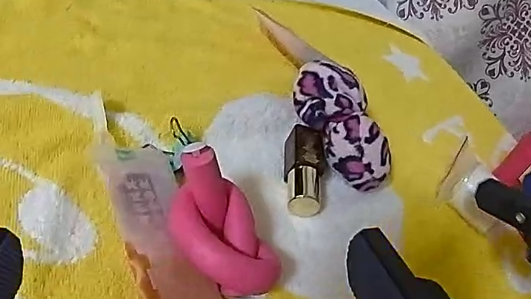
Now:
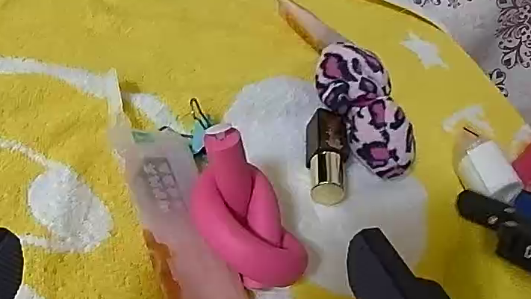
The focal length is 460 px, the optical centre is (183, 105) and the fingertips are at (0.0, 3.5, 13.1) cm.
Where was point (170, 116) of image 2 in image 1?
[152, 134]
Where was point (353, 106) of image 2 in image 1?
[330, 122]
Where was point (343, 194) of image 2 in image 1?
[319, 206]
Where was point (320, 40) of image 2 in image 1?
[299, 58]
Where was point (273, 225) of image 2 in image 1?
[248, 237]
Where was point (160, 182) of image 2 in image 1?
[141, 197]
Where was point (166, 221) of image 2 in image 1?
[146, 234]
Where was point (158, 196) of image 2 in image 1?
[139, 210]
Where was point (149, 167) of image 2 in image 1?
[131, 183]
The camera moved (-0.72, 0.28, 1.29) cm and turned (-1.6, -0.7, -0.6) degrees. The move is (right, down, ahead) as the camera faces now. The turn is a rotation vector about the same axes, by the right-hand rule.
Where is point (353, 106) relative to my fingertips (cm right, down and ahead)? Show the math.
Match in image 1: (330, 122)
Lens distortion: too large to triangulate
Depth by eye ≈ 25.9 cm
Right of the camera ≈ 10.1 cm
Down from the camera ≈ 0.1 cm
Offset = (right, down, depth) − fingertips = (10.1, 0.1, 25.9) − (0.0, 3.5, 13.1) = (10.1, -3.4, 12.8) cm
Between the fingers? no
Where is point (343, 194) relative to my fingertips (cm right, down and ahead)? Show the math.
Match in image 1: (319, 206)
Lens distortion: too large to triangulate
Depth by eye ≈ 23.2 cm
Right of the camera ≈ 8.5 cm
Down from the camera ≈ 4.8 cm
Offset = (right, down, depth) − fingertips = (8.5, 4.8, 23.2) − (0.0, 3.5, 13.1) = (8.5, 1.3, 10.1) cm
Between the fingers? no
